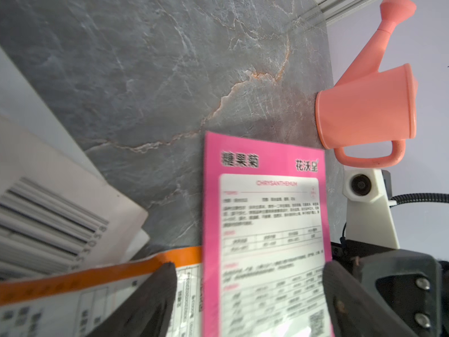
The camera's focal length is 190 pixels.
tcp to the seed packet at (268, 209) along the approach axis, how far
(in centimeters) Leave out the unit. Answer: 3.9
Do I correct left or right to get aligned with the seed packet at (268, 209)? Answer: right
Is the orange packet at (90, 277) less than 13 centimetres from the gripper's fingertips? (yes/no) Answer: yes
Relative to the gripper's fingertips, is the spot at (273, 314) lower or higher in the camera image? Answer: lower
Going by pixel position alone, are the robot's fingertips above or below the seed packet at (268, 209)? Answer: below
